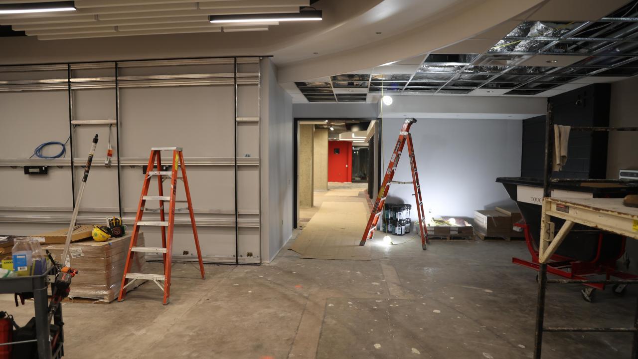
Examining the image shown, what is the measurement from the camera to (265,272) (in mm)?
4484

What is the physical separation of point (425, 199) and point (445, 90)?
2.33 meters

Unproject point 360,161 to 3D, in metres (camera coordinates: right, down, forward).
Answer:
(2.92, -1.26, 23.69)

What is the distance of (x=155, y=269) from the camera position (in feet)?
15.2

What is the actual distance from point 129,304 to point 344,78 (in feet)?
13.8

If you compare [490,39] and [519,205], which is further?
[519,205]

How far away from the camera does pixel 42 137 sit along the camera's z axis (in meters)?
5.01

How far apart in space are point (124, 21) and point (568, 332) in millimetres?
5482

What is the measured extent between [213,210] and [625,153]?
621 centimetres

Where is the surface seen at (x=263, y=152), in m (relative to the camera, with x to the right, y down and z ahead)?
(-0.79, -0.39, 4.74)

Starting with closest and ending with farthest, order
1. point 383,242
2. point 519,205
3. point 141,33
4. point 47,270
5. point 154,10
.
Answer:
1. point 47,270
2. point 154,10
3. point 141,33
4. point 519,205
5. point 383,242

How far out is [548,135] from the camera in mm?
2438

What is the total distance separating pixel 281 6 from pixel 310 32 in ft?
2.39

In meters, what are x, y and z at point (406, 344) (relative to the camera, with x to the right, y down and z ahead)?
(0.71, 1.34, 2.72)

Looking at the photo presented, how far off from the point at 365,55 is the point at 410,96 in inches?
103

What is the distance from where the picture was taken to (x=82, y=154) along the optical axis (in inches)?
196

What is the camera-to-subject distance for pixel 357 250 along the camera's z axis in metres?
5.58

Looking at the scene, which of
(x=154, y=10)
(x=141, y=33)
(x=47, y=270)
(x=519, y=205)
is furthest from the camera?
(x=519, y=205)

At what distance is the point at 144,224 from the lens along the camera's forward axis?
11.9 feet

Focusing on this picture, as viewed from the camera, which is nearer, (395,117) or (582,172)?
(582,172)

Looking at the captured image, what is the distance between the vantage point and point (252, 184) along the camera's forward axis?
479 cm

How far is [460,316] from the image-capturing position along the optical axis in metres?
3.22

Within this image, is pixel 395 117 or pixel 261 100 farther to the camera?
pixel 395 117
